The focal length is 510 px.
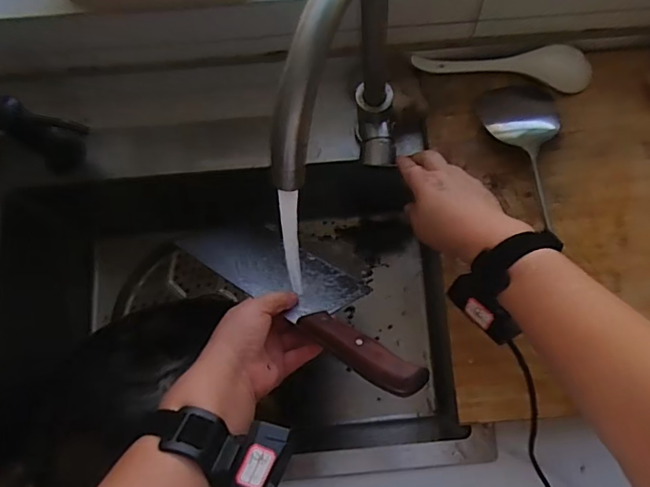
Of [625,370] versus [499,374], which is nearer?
[625,370]

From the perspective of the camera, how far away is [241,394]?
0.413m

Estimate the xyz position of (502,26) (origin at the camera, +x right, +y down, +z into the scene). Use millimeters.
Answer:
(226, -276, 634)

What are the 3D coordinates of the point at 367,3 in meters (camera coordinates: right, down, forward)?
(0.036, -0.194, 0.416)

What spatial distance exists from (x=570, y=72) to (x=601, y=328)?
379 millimetres

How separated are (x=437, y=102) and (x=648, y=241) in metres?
0.295

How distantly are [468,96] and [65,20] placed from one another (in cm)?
45.6

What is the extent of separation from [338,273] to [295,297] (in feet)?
0.251

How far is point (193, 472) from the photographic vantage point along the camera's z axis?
0.350 m

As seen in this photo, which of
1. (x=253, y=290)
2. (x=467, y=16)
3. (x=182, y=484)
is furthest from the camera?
(x=467, y=16)

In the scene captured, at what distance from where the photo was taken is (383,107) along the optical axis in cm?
55.8

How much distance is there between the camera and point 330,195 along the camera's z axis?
0.784 meters

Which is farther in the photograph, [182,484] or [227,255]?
[227,255]

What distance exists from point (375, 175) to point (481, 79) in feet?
0.728

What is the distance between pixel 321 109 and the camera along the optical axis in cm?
62.4

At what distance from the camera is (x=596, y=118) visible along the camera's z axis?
58.0 centimetres

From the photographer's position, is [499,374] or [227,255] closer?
[499,374]

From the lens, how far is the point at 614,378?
307 millimetres

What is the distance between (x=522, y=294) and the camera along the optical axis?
37.0cm

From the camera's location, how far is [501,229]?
0.405 m

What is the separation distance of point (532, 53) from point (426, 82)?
0.132m

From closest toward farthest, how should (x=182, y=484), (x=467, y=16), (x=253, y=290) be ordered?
(x=182, y=484), (x=253, y=290), (x=467, y=16)

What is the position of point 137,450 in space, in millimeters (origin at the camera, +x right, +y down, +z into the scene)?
(-124, 139, 355)
